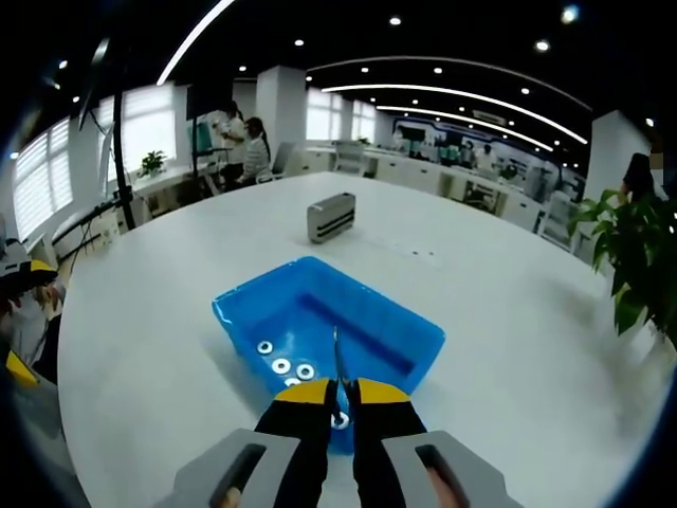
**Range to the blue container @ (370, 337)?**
213 mm

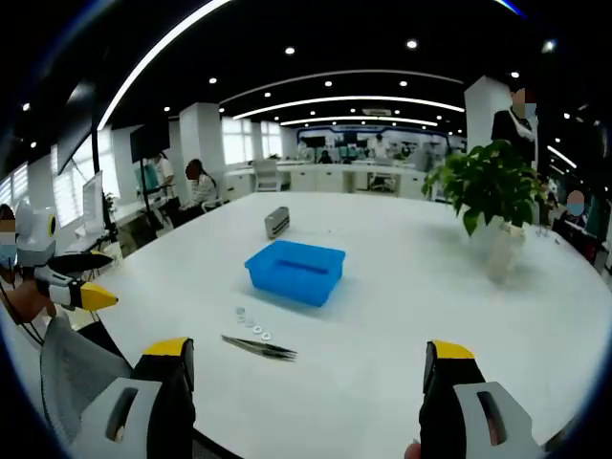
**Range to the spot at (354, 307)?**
328 mm

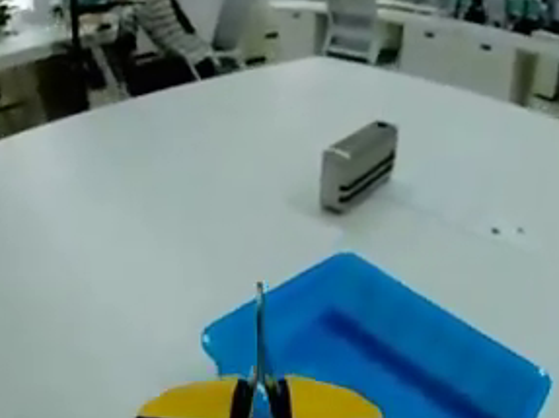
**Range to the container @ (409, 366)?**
249 mm

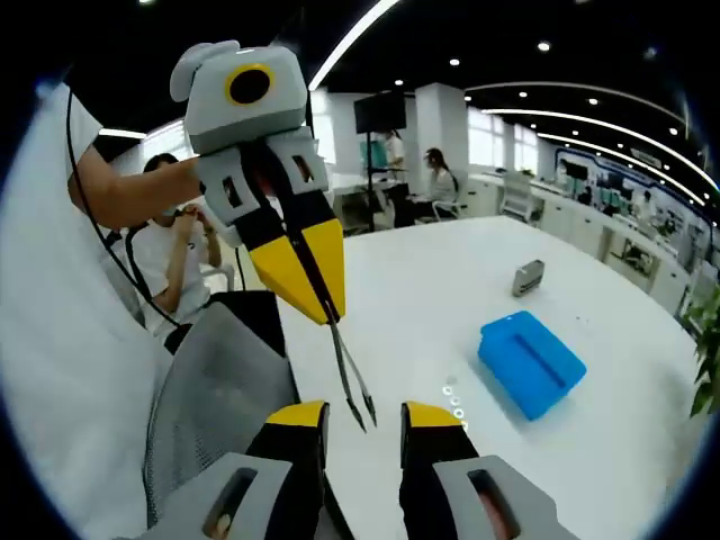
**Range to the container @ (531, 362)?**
310 mm

